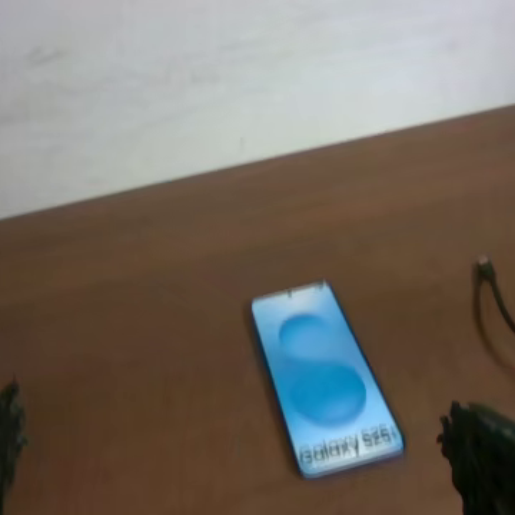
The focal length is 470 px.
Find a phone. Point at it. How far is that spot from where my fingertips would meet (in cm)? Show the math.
Where the fingertips would meet: at (236, 422), depth ≈ 9.5 cm
Phone: at (326, 375), depth ≈ 35.4 cm
Ahead = object depth - fingertip depth = 35.4 - 9.5 = 25.9 cm
Right of the fingertips ≈ 6.6 cm
Down from the fingertips ≈ 5.6 cm
Total distance = √(ahead² + right² + down²) = √(25.9² + 6.6² + 5.6²) = 27.3 cm
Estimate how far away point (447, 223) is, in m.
0.470
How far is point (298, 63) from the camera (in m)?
0.518
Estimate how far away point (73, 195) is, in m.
0.560
